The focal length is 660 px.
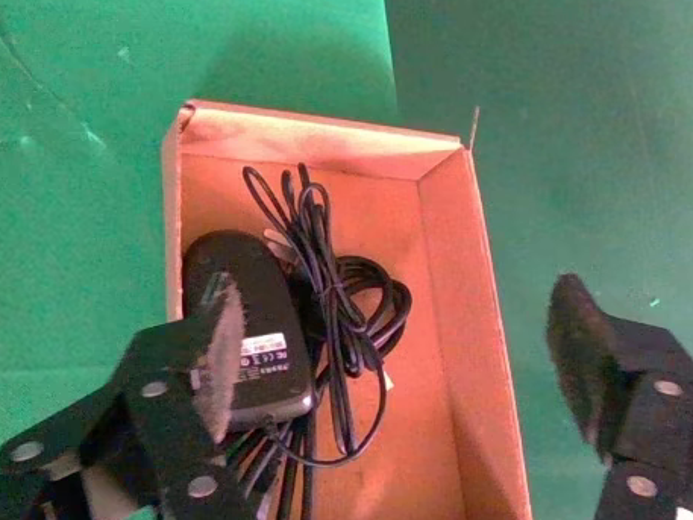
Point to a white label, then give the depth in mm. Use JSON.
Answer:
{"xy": [269, 344], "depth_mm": 313}

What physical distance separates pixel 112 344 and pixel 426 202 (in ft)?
0.701

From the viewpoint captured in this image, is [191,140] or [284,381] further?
[191,140]

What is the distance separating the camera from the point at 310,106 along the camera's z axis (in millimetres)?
423

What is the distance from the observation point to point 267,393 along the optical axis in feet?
0.997

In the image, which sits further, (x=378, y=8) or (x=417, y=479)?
(x=378, y=8)

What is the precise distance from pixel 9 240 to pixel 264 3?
0.219 meters

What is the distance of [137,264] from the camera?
13.47 inches

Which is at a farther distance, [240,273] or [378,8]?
[378,8]

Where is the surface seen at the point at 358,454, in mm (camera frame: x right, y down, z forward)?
(6, 100, 338)

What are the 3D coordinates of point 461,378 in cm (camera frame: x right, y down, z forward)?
(6.9, 7.1, 39.6)

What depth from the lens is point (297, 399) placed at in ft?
1.015

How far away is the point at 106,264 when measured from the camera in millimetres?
334

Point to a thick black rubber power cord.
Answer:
[351, 316]

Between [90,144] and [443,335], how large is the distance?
0.757 feet

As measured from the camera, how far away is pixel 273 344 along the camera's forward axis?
313 mm

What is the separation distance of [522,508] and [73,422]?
30.8 centimetres

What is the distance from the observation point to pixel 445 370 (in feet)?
1.339

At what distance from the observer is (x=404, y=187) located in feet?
1.429
